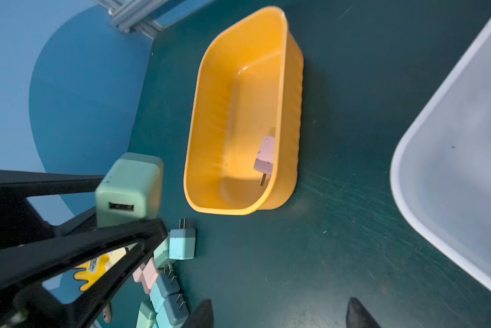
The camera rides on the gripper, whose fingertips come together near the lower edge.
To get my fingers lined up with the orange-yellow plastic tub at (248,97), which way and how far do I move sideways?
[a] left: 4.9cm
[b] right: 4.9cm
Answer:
[a]
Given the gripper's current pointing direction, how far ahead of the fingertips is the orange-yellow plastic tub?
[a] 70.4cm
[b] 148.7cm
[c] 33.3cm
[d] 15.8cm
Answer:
[c]
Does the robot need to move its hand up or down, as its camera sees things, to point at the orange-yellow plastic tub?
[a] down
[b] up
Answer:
[b]
